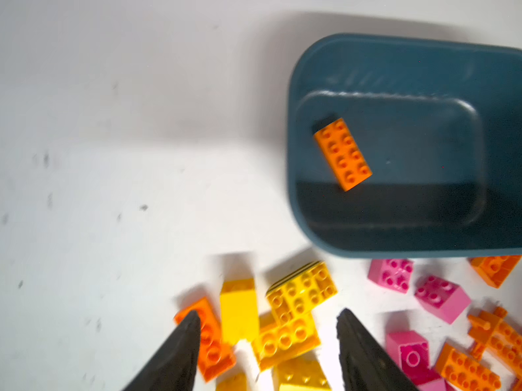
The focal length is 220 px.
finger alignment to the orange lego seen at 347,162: Right by 8.2 cm; up by 1.3 cm
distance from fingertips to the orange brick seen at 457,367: 26.8 cm
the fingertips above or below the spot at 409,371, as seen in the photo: Above
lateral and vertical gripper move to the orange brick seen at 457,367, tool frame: Right by 19.8 cm; down by 16.7 cm
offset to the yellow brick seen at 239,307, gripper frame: Left by 2.3 cm; down by 8.0 cm; forward by 6.9 cm
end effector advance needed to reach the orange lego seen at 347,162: 14.9 cm
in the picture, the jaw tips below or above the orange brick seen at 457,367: Above
